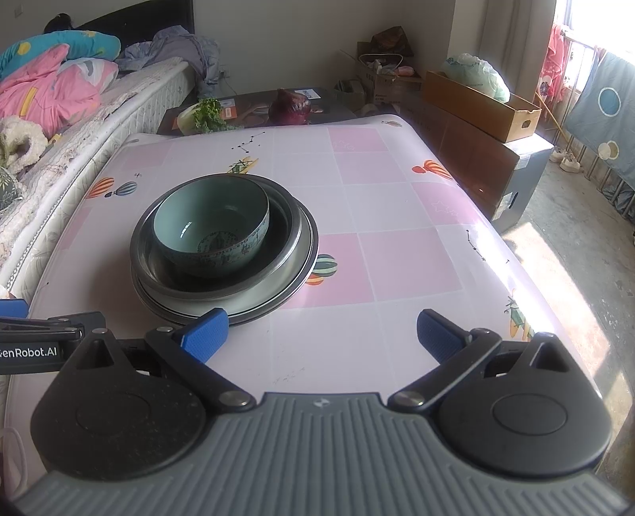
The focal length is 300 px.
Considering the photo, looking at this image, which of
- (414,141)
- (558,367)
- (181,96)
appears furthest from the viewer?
(181,96)

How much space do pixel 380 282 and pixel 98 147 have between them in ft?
2.419

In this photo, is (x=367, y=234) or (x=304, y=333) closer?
(x=304, y=333)

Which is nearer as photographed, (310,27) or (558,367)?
(558,367)

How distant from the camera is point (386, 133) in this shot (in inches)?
22.07

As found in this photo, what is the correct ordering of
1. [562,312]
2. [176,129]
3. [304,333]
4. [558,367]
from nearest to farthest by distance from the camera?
1. [558,367]
2. [304,333]
3. [176,129]
4. [562,312]

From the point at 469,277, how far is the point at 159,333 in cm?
31.5

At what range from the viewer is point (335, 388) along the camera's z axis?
224 millimetres

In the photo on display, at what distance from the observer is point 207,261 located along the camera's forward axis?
0.771 feet

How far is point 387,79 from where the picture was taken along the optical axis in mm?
1430

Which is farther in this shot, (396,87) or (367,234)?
(396,87)

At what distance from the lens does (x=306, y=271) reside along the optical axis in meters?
0.263

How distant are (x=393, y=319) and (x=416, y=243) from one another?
11.1 cm

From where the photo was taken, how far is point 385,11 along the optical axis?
4.702 feet

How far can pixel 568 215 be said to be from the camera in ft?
3.999

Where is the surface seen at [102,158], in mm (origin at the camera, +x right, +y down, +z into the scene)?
(-579, -224, 607)

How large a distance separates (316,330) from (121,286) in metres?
0.226

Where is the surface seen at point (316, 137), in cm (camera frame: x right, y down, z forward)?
(-1.1, -19.7, 53.1)

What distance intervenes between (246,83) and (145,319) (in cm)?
184.6

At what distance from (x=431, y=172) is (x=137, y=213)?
463 millimetres

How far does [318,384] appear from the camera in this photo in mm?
227

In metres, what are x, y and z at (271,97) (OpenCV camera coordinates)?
(-0.158, -0.456, 0.844)

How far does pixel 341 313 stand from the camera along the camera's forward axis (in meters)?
0.276
